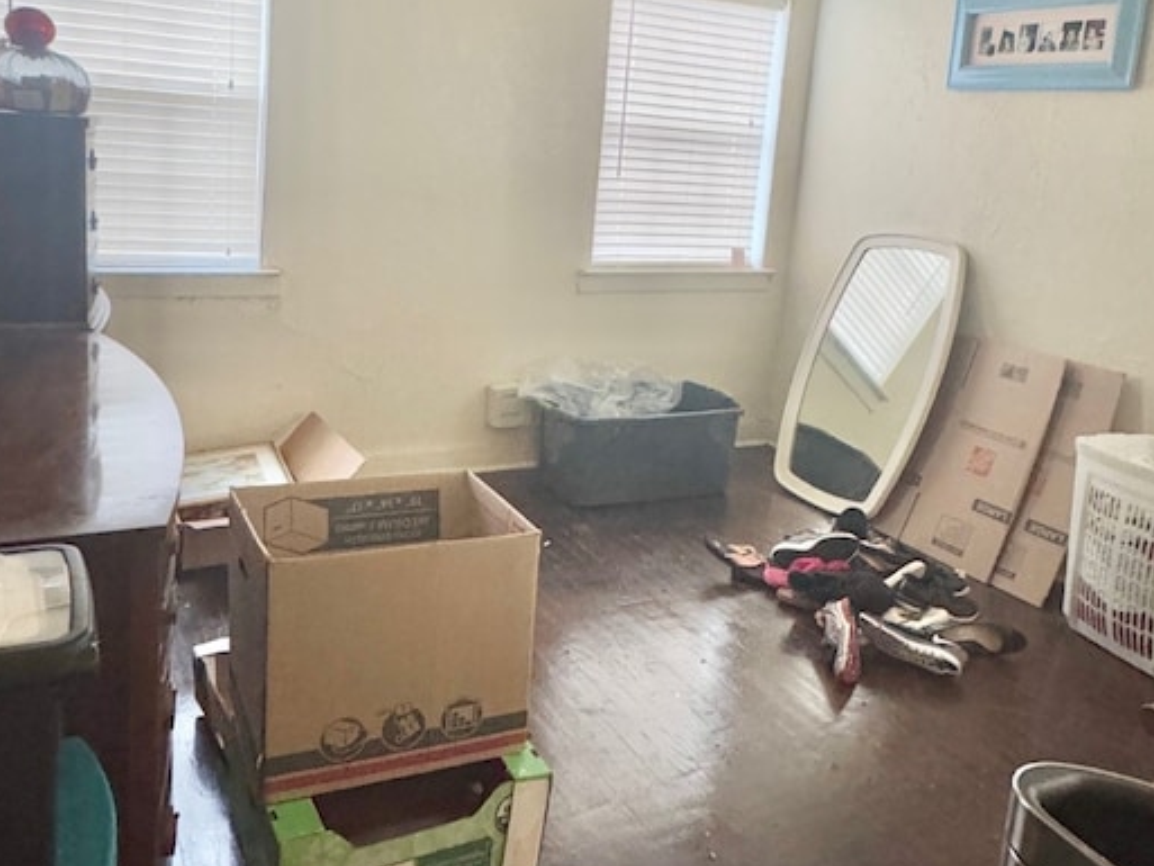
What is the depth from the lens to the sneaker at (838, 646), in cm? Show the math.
Opposite edges: (829, 602), (853, 686)
True size parallel to the image plane ≈ 24.3 cm
Size in the image = √((853 - 829)² + (686 - 602)²) = 87 px
Focal length ≈ 1000 px
Depth = focal length · true size / size in the image = 1000 · 24.3 / 87 = 279.3 cm
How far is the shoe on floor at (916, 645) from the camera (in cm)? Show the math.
Opposite edges: (859, 628), (964, 668)
True size parallel to the image plane ≈ 31.4 cm
Size in the image = √((964 - 859)² + (668 - 628)²) = 112 px
Depth = focal length · true size / size in the image = 1000 · 31.4 / 112 = 280.4 cm
